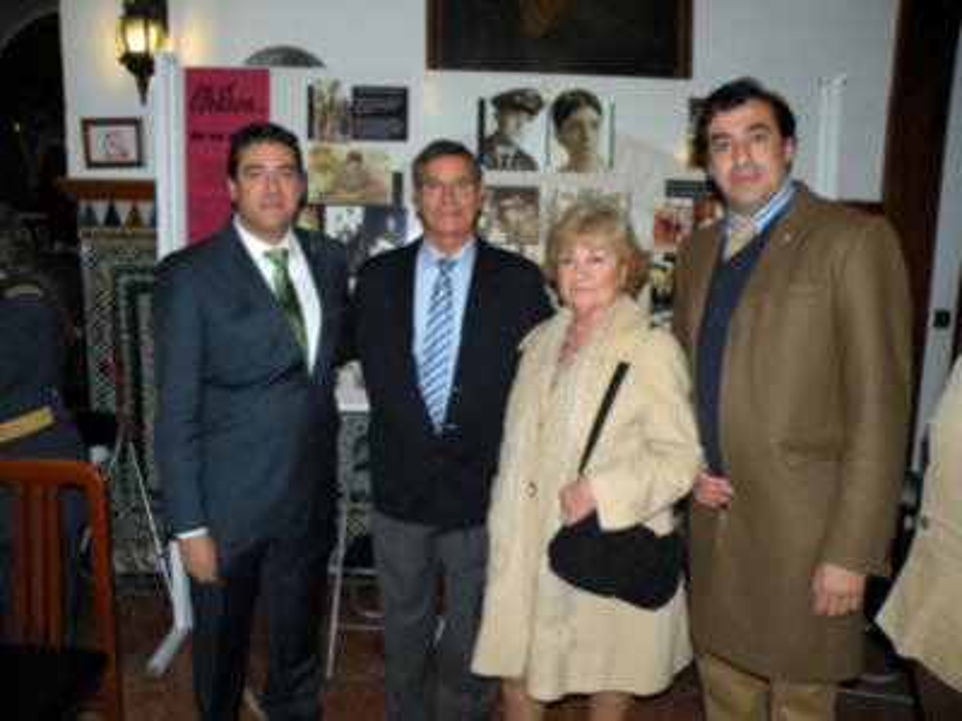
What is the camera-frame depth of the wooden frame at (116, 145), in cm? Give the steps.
Edge pixels: (83, 142), (143, 142)
Real size parallel to the image plane ≈ 24.9 cm
Apparent size = 143 − 83 = 60 px
Focal length ≈ 750 px
Distance from the camera = focal length × real size ÷ apparent size = 750 × 24.9 ÷ 60 = 311.2 cm
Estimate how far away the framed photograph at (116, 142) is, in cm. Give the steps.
Edge pixels: (82, 141), (143, 141)
Real size parallel to the image plane ≈ 25.0 cm
Apparent size = 143 − 82 = 61 px
Distance from the camera = focal length × real size ÷ apparent size = 750 × 25.0 ÷ 61 = 307.4 cm
